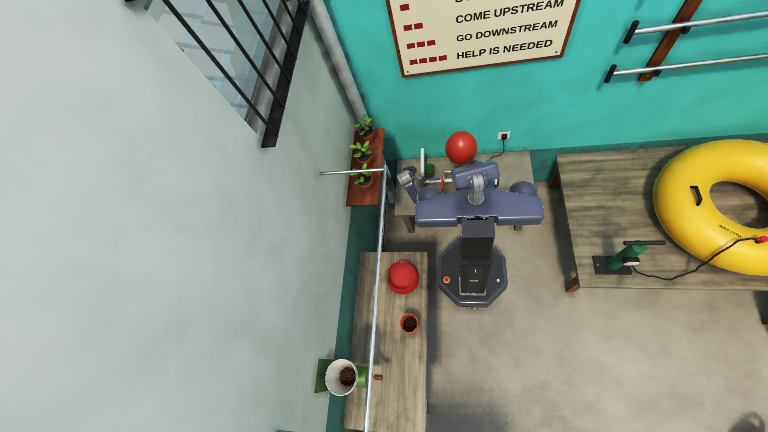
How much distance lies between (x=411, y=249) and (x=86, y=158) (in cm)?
240.8

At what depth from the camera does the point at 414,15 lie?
152.0cm

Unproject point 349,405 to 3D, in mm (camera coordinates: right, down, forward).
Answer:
(-191, 1050, 1801)

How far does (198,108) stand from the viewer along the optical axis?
84.8cm

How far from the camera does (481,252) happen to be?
4.993 ft

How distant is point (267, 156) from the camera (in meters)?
1.150

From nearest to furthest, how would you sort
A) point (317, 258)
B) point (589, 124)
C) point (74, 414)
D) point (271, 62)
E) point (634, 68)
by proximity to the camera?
1. point (74, 414)
2. point (271, 62)
3. point (317, 258)
4. point (634, 68)
5. point (589, 124)

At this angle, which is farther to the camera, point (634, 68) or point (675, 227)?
point (675, 227)

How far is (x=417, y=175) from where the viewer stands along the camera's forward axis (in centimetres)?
254.2

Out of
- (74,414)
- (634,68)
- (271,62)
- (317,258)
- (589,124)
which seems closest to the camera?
(74,414)

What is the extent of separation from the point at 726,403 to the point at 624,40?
223.9 centimetres

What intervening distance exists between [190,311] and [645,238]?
2.498 metres

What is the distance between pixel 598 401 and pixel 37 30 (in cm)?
294.8

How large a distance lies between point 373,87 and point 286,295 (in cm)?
133.2

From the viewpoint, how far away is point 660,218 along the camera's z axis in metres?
1.999

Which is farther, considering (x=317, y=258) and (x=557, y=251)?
(x=557, y=251)

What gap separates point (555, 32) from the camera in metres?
1.552

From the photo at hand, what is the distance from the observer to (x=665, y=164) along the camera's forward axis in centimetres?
223.7

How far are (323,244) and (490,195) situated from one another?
0.816 metres

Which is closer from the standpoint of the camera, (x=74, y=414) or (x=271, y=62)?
(x=74, y=414)

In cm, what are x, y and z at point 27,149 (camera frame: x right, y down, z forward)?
(-55.7, -10.4, 50.8)

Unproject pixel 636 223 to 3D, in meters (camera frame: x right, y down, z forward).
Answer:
(1.650, 0.049, 2.123)

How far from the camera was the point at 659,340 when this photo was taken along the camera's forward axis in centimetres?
218.5
